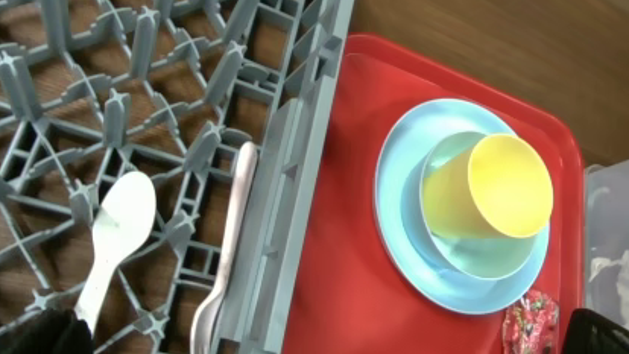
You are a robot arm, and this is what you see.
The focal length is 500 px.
end effector approach distance the white spoon (cm): 16
fingertips to the yellow cup along approach axis (cm): 24
wrist frame vert delta from the gripper axis to the red wrapper (cm; use signs: + is up): -26
the red wrapper along-axis distance ahead of gripper (cm): 25
